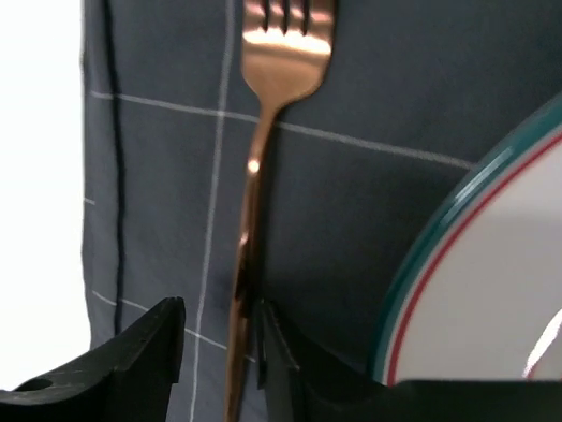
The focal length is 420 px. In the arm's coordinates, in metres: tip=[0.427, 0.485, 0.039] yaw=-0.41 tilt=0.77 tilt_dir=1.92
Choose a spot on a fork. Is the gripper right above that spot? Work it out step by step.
Fork: at (252, 183)
Where the gripper would land: (232, 299)
Error right in the picture ≈ 0.009 m
Error up in the picture ≈ 0.044 m
Picture right, in the arm's axes = (cos(yaw), sin(yaw)) = (cos(-0.41), sin(-0.41)) = (0.917, -0.399)
Picture up, in the arm's axes = (-sin(yaw), cos(yaw)) = (0.399, 0.917)
Move = error right × picture right + error up × picture up = 0.009 × (0.917, -0.399) + 0.044 × (0.399, 0.917) = (0.026, 0.037) m
Target = tip + move = (0.427, 0.485) + (0.026, 0.037) = (0.453, 0.522) m
Distance to move = √(0.026² + 0.037²) = 0.045 m
Lined up (within 0.02 m)? 0.045 ≥ 0.02, so no
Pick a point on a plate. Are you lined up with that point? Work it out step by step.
Plate: at (483, 279)
Where the gripper would land: (232, 299)
Error right in the picture ≈ 0.077 m
Error up in the picture ≈ 0.028 m
Picture right, in the arm's axes = (cos(yaw), sin(yaw)) = (cos(-0.41), sin(-0.41)) = (0.917, -0.399)
Picture up, in the arm's axes = (-sin(yaw), cos(yaw)) = (0.399, 0.917)
Move = error right × picture right + error up × picture up = 0.077 × (0.917, -0.399) + 0.028 × (0.399, 0.917) = (0.082, -0.005) m
Target = tip + move = (0.427, 0.485) + (0.082, -0.005) = (0.509, 0.480) m
Distance to move = √(0.082² + (-0.005)²) = 0.082 m
Lined up (within 0.02 m)? 0.082 ≥ 0.02, so no
